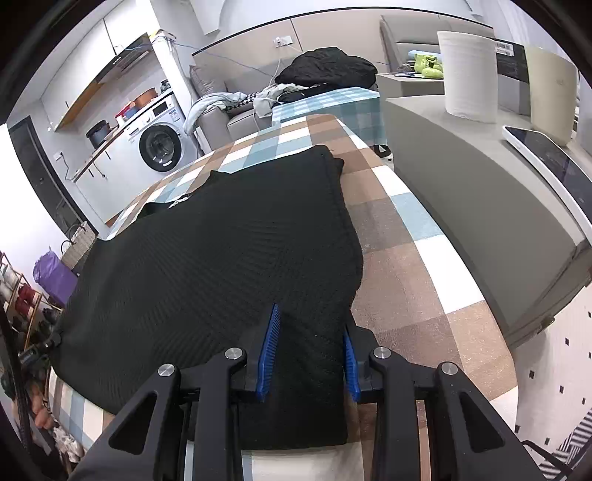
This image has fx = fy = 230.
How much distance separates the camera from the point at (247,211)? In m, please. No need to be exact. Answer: around 0.24 metres
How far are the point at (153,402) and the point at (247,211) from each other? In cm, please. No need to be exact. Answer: around 21 centimetres
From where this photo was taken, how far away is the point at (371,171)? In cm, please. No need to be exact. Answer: around 27 centimetres
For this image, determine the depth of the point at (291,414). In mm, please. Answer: around 104 millimetres
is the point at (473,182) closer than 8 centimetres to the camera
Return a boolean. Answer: false
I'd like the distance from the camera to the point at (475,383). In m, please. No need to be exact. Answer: around 0.09 metres
